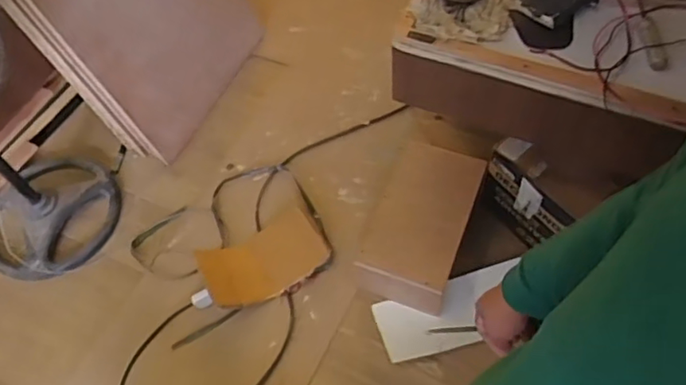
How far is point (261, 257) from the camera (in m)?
1.513
